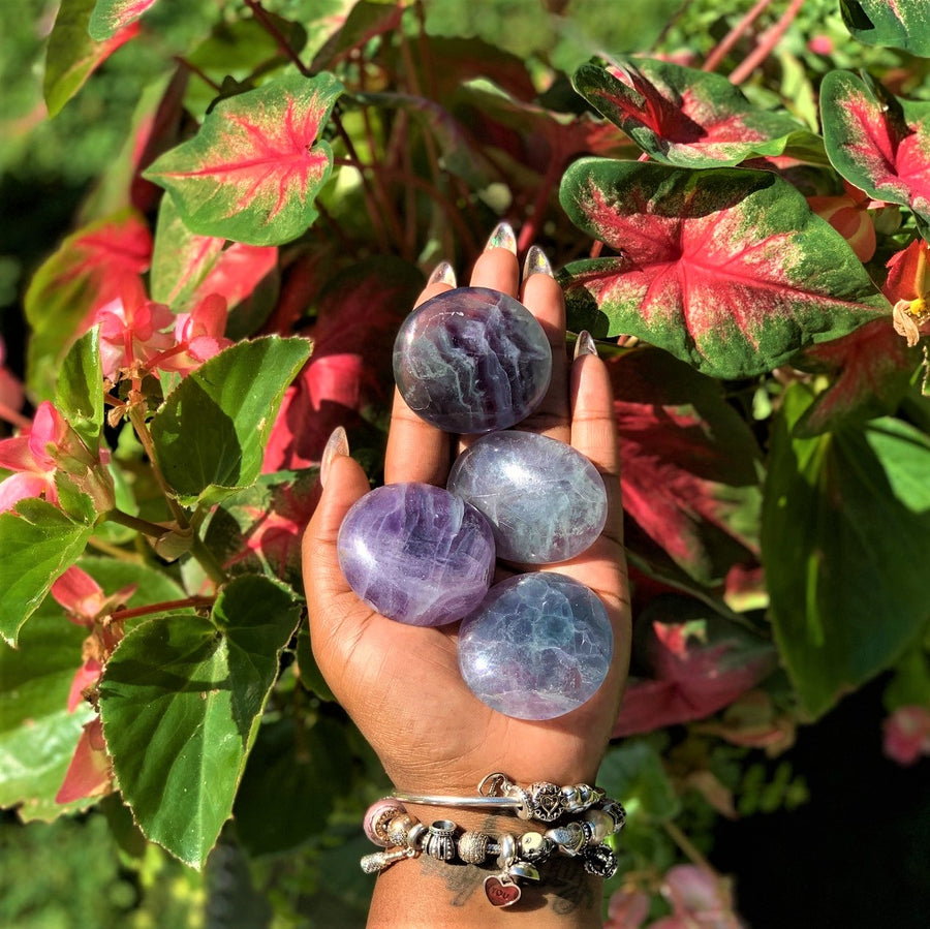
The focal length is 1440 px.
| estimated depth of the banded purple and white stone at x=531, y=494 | 43.6 centimetres |
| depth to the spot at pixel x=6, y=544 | 39.4 centimetres |
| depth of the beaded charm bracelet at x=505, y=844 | 41.7 centimetres |
